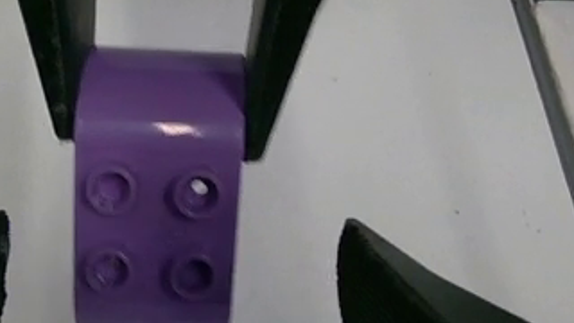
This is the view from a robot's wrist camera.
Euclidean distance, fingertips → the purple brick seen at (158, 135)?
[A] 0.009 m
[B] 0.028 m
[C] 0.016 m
B
